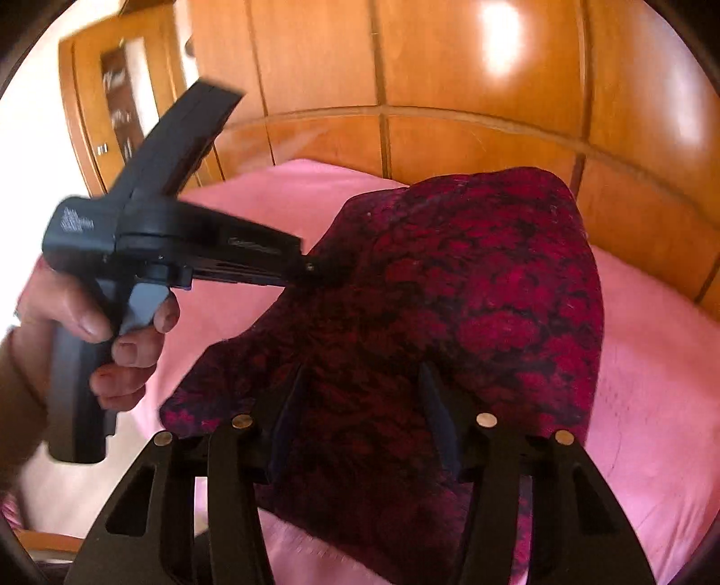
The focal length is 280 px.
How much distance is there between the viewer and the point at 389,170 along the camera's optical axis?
55.2cm

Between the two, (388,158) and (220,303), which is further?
(388,158)

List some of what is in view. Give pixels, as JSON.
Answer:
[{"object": "wooden door", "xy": [104, 99]}, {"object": "pink cover", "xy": [652, 383]}, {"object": "garment", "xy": [473, 293]}]

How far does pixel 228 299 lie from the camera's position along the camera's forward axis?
27.0 centimetres

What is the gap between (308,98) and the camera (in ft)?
1.67

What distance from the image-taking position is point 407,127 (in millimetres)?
457

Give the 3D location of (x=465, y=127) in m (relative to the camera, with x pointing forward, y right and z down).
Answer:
(0.400, 0.195, -0.317)

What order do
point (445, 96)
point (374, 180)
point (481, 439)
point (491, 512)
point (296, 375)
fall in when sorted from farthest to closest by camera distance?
point (374, 180), point (445, 96), point (296, 375), point (481, 439), point (491, 512)

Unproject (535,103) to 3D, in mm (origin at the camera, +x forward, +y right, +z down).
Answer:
(300, 299, -334)

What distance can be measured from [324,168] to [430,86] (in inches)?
12.23

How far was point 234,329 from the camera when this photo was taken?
0.24 m

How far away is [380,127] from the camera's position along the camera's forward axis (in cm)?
48.8

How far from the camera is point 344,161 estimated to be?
1.954 feet

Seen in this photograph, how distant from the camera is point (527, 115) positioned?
324 mm

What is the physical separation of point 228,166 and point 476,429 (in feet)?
3.36

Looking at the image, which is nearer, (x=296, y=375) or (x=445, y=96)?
(x=296, y=375)

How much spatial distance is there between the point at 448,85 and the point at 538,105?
0.16 m

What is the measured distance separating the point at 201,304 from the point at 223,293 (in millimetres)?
29
